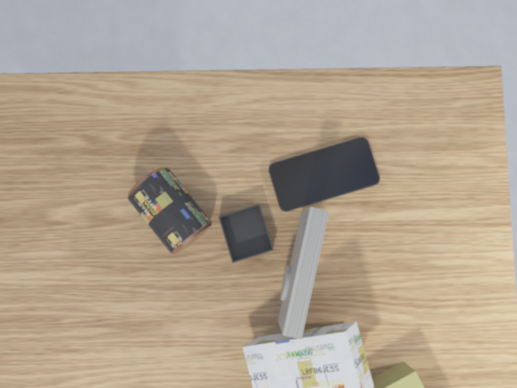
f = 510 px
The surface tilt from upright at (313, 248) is 90°.
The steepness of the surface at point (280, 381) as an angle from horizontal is 30°.
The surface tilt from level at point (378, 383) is 90°.
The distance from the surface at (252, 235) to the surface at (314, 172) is 134mm.
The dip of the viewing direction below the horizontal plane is 85°.
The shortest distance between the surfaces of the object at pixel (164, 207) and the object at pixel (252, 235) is 11mm.
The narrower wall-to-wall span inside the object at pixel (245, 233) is 59mm.
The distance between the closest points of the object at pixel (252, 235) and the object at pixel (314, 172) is 28mm.
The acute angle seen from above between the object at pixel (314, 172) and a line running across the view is 17°.
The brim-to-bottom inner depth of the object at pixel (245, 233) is 26mm.
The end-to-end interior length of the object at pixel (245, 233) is 66mm.
